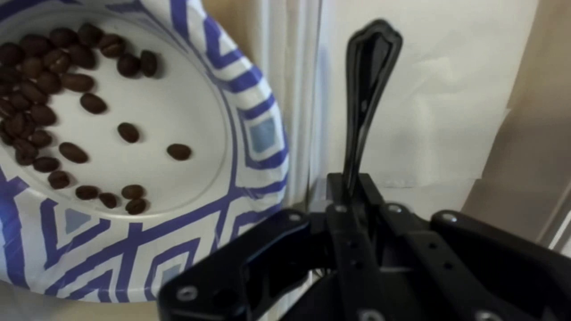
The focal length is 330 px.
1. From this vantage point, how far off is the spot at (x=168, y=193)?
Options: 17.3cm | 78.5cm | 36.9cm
17.3cm
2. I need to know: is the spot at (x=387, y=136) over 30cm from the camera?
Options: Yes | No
No
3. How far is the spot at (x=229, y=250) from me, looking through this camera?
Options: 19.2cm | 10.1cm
10.1cm
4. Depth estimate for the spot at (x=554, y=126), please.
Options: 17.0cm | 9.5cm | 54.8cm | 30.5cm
17.0cm
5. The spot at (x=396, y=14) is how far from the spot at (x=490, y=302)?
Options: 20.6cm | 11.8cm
11.8cm
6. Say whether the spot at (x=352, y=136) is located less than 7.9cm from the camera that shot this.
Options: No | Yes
No
